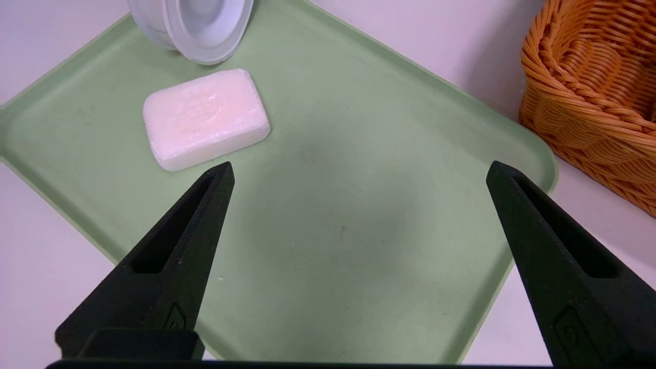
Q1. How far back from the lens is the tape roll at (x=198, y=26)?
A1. ~26.4 centimeters

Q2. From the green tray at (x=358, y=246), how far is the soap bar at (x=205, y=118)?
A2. ~14.5 centimeters

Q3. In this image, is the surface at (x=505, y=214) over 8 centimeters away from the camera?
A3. yes

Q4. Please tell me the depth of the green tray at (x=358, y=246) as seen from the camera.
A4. ~24.0 centimeters

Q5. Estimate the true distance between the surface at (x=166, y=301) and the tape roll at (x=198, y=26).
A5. ~25.8 centimeters

